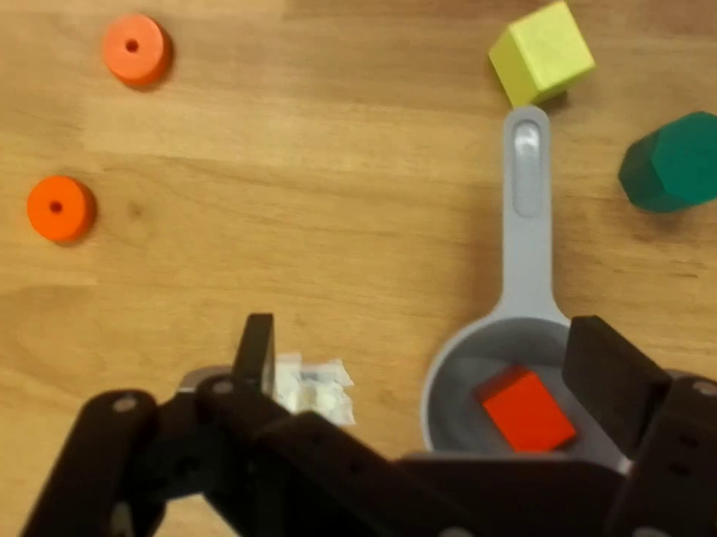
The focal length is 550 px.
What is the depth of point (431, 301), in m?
0.29
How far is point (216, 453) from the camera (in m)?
0.12
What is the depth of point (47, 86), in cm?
31.6
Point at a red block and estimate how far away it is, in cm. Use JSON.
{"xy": [526, 409], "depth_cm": 24.4}
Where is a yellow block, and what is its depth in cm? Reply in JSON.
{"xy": [542, 56], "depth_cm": 25.2}
